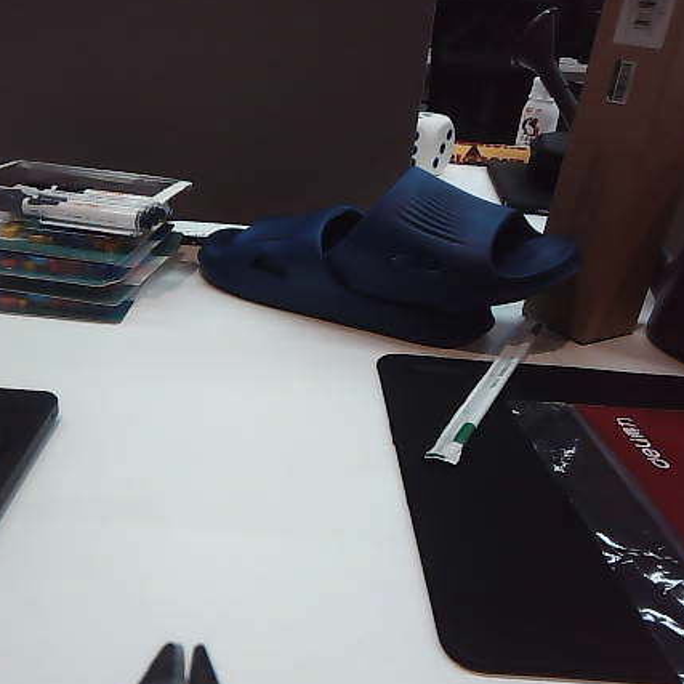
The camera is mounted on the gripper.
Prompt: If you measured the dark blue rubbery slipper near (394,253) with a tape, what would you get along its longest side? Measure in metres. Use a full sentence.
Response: End to end, the dark blue rubbery slipper near (394,253) spans about 0.139 m.

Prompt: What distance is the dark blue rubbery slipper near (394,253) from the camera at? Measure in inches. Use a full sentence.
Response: The dark blue rubbery slipper near (394,253) sits 21.9 in from the camera.

